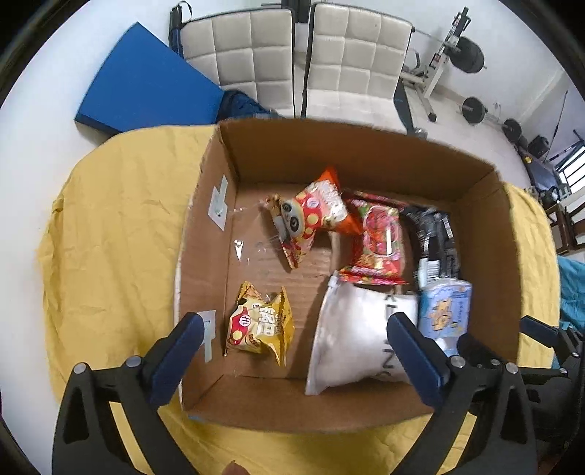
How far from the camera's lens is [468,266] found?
0.245 metres

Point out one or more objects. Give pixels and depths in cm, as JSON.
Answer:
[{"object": "yellow cloth", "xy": [120, 226], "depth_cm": 25.3}, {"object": "small yellow pack", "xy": [261, 325], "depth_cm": 19.7}, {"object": "blue mat", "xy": [145, 83], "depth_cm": 34.0}, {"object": "white pouch", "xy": [356, 340], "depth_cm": 18.3}, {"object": "orange panda pack", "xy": [313, 215], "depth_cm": 21.0}, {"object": "black pack", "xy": [435, 238], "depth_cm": 24.0}]

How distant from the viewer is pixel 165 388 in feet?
0.216

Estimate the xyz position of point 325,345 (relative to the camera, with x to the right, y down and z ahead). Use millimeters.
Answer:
(30, 92, 196)

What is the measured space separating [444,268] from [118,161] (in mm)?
524

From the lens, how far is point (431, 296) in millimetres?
197

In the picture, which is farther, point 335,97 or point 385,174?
point 335,97

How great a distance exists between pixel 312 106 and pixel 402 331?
87.4 centimetres

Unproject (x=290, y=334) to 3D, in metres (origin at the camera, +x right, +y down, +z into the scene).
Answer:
(-0.002, 0.086, 0.213)

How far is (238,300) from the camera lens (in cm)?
22.4

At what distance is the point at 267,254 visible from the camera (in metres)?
0.254

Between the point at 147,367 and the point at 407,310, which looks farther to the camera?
the point at 407,310

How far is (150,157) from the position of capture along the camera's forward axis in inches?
11.41

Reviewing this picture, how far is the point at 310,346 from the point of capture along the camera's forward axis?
0.231 metres

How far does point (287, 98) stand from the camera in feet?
2.295

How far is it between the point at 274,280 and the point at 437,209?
9.89 inches

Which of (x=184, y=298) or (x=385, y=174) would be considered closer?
(x=184, y=298)

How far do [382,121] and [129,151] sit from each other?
2.781ft
